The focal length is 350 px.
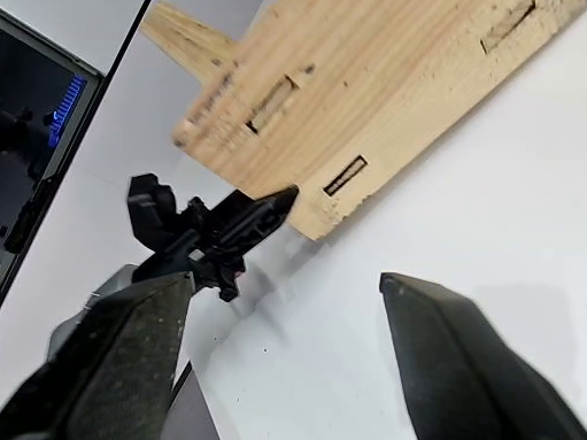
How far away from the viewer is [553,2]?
22.0 centimetres

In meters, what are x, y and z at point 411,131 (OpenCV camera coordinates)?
(0.084, -0.062, 0.255)

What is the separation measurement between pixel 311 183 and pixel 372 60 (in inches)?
3.38

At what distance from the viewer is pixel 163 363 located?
7.9cm

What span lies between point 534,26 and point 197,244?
0.262 metres

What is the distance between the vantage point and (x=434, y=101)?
9.62 inches

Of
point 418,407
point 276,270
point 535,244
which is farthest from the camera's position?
point 276,270

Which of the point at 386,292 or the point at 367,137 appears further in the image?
the point at 367,137

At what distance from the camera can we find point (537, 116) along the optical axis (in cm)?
22.2

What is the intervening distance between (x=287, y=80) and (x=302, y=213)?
0.321 feet

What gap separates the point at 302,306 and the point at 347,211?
94 millimetres

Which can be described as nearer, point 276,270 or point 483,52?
point 483,52

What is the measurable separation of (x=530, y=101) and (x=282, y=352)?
0.858ft

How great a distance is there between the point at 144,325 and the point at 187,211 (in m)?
0.207

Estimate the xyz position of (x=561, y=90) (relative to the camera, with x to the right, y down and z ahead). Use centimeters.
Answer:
(16.2, -7.8, 21.8)

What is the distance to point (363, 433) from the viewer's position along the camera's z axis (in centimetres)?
20.7

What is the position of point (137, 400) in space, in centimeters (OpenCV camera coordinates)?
(-3.1, 3.6, 6.6)

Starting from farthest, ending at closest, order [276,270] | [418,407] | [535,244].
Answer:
[276,270] > [535,244] > [418,407]

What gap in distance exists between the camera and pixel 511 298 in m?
0.182

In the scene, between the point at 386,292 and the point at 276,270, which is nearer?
the point at 386,292

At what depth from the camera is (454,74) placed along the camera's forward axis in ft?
0.772

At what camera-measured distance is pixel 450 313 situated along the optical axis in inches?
2.66

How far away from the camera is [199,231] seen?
26.3 centimetres
